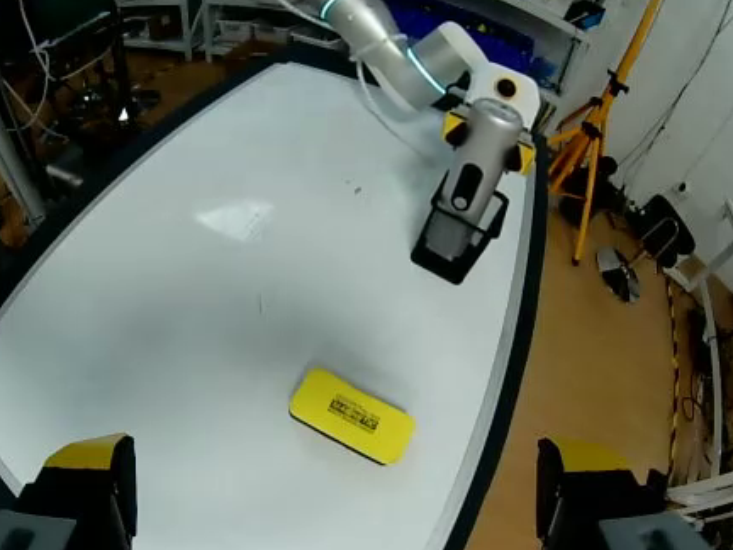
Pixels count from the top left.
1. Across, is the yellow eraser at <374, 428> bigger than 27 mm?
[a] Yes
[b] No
a
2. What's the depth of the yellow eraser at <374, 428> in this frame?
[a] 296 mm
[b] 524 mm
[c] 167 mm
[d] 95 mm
a
